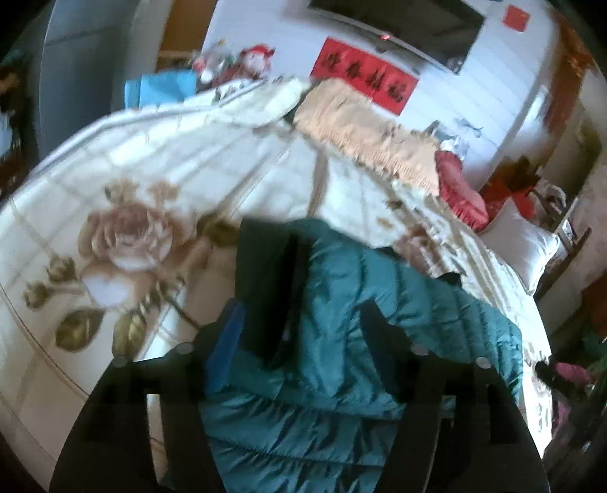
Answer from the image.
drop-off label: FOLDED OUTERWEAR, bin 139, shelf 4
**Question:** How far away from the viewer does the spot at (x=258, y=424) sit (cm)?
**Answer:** 12.9cm.

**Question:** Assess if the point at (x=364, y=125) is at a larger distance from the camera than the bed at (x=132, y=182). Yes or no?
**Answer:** Yes.

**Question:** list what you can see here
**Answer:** Two dark grippers, a teal quilted garment, a bed with a floral cover, a ruffled peach textile, red and white pillows, a red sign, a wall-mounted screen and a blue folded item.

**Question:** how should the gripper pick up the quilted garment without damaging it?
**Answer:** Pinch a fabric fold gently, don't yank.

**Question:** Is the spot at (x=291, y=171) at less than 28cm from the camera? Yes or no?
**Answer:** No.

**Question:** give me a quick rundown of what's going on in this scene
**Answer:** A two-gripper view looks over a bed with a floral cover, where a teal quilted garment lies partly folded near the grippers. Pillows and a ruffled peach textile sit farther back. A red sign with dark characters and a dark screen are on the white wall behind.

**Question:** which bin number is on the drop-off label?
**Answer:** bin 139

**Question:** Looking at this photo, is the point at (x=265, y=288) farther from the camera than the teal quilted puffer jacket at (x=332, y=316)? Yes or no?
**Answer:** Yes.

